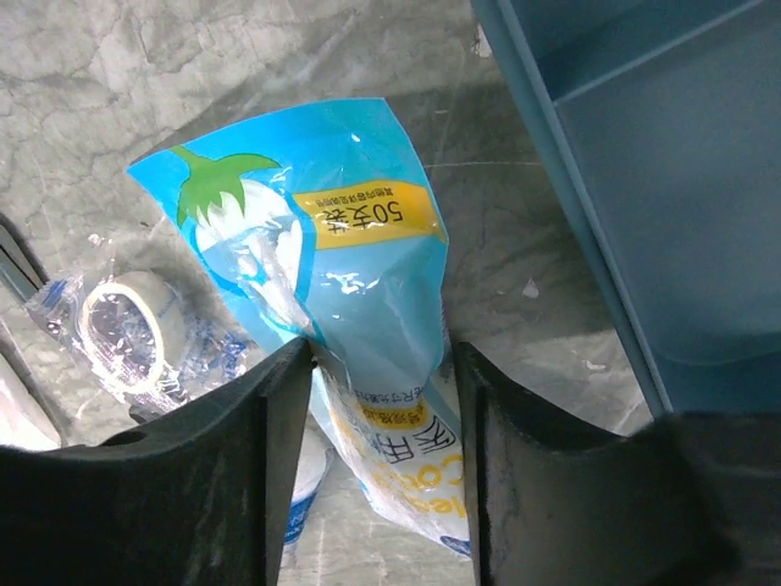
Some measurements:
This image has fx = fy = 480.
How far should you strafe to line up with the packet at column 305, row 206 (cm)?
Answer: left: 1.8 cm
